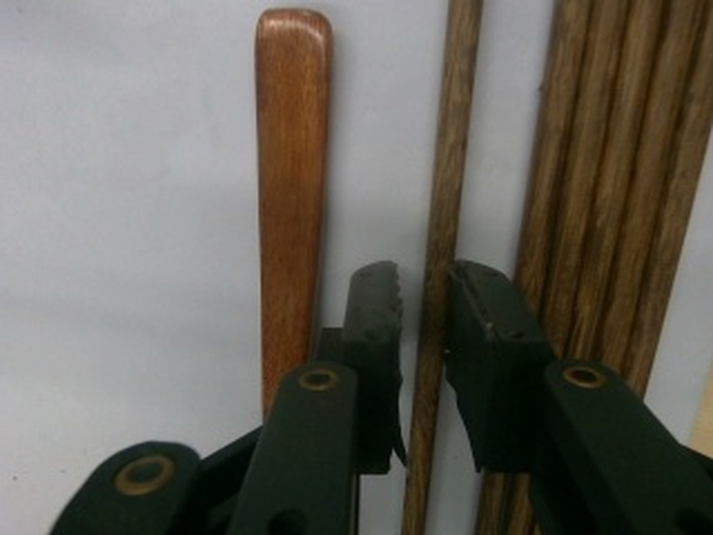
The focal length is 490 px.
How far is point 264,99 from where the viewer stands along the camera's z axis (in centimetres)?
10.2

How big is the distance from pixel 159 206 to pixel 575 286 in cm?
9.6

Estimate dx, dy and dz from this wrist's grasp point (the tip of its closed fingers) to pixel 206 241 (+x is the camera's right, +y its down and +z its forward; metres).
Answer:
(-0.050, -0.015, 0.004)

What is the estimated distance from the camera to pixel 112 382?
0.410ft

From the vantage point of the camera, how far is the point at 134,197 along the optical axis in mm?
115

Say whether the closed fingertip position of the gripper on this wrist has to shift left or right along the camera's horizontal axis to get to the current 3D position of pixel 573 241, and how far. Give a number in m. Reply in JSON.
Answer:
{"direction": "right", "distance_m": 0.031}

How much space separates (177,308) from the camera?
11.9 cm

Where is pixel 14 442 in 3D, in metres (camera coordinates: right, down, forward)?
(-0.090, 0.046, 0.131)

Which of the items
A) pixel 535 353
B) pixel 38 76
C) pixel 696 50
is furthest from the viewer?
pixel 38 76

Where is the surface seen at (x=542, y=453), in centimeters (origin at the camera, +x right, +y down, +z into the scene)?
(2.8, 2.8, 7.0)

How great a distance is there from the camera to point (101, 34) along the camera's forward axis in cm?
11.0

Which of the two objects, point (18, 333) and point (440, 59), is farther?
point (18, 333)

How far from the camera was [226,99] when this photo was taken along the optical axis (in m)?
0.109

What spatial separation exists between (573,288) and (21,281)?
13.1 cm

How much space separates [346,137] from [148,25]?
0.050 m

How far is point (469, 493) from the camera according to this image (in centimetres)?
12.1

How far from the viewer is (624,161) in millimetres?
96

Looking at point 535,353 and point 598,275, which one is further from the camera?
point 598,275

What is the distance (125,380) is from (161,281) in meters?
0.028

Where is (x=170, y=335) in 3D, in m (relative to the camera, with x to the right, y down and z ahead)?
(-0.045, 0.017, 0.121)

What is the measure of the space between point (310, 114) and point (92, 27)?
5.4 cm

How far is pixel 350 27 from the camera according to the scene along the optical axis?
0.103 m

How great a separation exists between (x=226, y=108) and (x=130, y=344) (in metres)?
0.062

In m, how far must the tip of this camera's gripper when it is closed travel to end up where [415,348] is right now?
0.016

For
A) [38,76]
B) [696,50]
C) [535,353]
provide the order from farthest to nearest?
1. [38,76]
2. [696,50]
3. [535,353]

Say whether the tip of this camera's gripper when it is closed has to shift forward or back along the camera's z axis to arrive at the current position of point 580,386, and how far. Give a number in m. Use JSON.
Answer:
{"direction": "back", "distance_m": 0.046}
